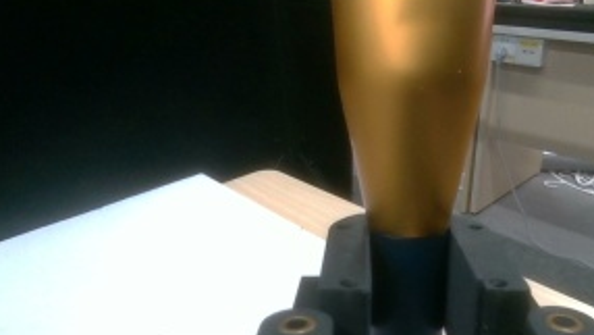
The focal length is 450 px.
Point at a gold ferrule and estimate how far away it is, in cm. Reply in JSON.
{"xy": [412, 19], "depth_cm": 6.9}
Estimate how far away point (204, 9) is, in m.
1.104
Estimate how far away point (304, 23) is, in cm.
123.4
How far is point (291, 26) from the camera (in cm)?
126.0
